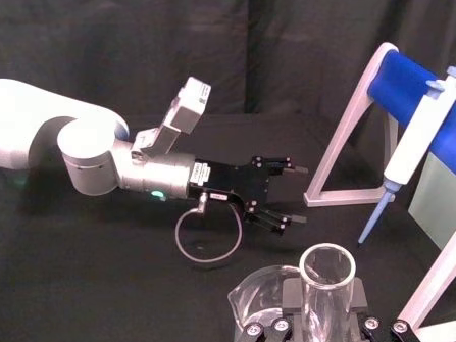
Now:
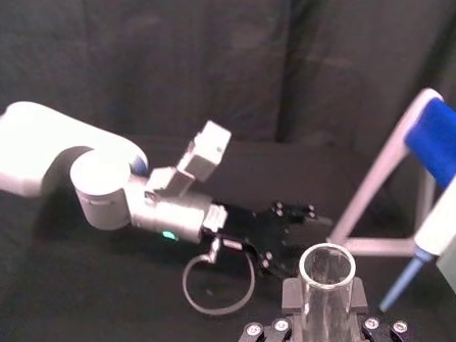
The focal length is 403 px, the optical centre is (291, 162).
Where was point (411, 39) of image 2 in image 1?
[366, 4]
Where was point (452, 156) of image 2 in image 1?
[411, 97]
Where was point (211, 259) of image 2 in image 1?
[200, 211]
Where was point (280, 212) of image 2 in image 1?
[260, 165]
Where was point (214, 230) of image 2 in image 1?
[201, 184]
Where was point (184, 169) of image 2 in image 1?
[170, 124]
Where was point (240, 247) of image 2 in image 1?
[226, 198]
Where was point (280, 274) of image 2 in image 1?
[265, 218]
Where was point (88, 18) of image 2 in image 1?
[46, 0]
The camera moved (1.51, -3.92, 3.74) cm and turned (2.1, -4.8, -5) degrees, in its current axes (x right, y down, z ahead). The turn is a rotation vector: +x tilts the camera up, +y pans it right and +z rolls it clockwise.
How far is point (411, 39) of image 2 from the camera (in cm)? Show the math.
Same point in image 1: (366, 4)
Lens distortion: small
With the camera's turn undone = (366, 4) rotated by (-2.1, 4.8, 5) degrees = (413, 26)
Parallax in y = 26 - 39 = -13 px
Pixels from centre = 26 - 162 = -136 px
Depth = (focal length * move down - pixels from centre * move ahead) / parallax = (403 * (-3.92) - (-136) * 3.74) / (-13) = (-1579.76 - (-508.64)) / (-13) = -1071.12 / (-13) = 82.4 cm
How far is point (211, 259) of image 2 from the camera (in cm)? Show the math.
Same point in image 1: (200, 211)
Lens distortion: small
With the camera's turn undone = (200, 211) rotated by (-2.1, 4.8, 5) degrees = (230, 219)
Parallax in y = 219 - 259 = -40 px
Pixels from centre = 219 - 162 = 57 px
Depth = (focal length * move down - pixels from centre * move ahead) / parallax = (403 * (-3.92) - 57 * 3.74) / (-40) = (-1579.76 - 213.18) / (-40) = -1792.94 / (-40) = 44.8 cm
